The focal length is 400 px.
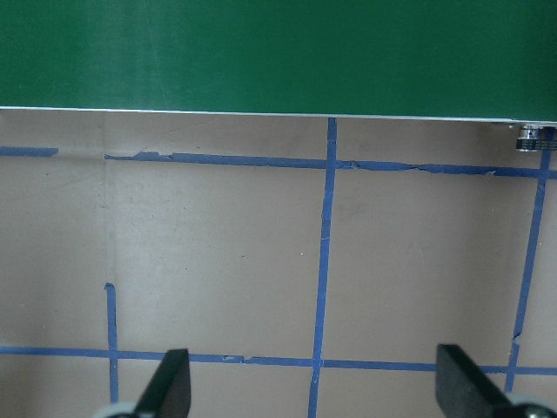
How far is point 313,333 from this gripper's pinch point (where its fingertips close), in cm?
33.2

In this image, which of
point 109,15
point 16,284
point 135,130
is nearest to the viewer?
point 109,15

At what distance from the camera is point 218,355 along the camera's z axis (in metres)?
0.482

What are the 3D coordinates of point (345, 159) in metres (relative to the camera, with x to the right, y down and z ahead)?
(0.067, -0.051, 0.442)

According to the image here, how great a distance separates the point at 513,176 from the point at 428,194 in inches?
3.77

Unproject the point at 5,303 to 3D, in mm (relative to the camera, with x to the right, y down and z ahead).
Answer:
(-328, 115, 471)

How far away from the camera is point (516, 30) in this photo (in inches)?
13.89

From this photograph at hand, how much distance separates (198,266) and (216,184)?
3.84 inches

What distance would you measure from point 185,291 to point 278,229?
13.1 centimetres

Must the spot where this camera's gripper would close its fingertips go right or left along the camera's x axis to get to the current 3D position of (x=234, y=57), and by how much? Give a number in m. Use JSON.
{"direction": "left", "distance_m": 0.055}

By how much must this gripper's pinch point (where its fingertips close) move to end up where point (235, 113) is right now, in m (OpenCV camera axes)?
(-0.055, -0.144, 0.205)

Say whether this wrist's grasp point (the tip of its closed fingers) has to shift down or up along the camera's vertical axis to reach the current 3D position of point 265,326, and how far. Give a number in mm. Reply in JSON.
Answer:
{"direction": "down", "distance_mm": 83}

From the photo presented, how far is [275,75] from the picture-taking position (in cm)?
35.9

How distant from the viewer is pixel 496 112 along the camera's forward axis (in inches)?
14.29

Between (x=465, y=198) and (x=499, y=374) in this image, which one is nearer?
(x=465, y=198)

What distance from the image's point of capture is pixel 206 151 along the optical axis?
1.446 ft

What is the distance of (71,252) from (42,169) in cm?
9.9

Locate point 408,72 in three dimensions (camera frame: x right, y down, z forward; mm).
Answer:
(111, -119, 358)

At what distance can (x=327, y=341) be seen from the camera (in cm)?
47.9

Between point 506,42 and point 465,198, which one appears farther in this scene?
point 465,198

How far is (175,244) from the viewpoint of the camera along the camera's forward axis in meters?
0.459

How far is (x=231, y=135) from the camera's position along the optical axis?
0.438 meters

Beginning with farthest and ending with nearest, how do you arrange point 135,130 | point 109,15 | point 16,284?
point 16,284, point 135,130, point 109,15

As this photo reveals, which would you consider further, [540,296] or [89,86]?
[540,296]

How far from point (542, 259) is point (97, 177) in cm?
51.4

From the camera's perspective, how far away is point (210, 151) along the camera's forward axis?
44.1cm

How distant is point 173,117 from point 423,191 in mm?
286
